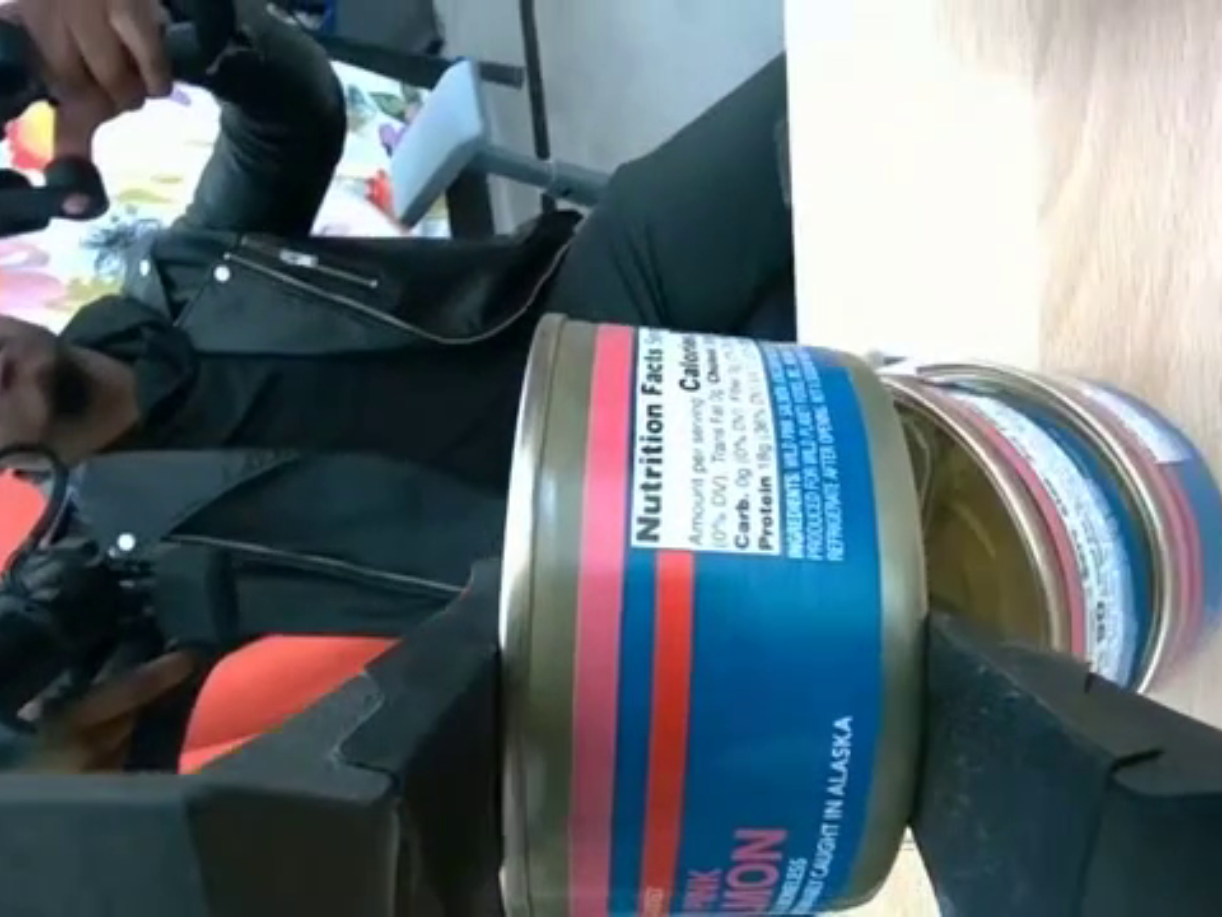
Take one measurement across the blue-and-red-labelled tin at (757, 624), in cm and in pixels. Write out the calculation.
Real span ≈ 4.4 cm
Opposite edges: (504, 614), (921, 631)
Apparent span = √((921 − 504)² + (631 − 614)²) = 417 px
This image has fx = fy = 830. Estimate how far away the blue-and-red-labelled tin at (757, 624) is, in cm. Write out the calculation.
Distance from the camera = focal length × real span / apparent span = 830 × 4.4 / 417 = 8.8 cm
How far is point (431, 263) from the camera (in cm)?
65.3
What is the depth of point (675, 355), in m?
0.10
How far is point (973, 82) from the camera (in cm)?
20.3
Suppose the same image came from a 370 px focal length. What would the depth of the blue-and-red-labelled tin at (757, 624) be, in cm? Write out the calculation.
Distance from the camera = focal length × real span / apparent span = 370 × 4.4 / 417 = 3.9 cm
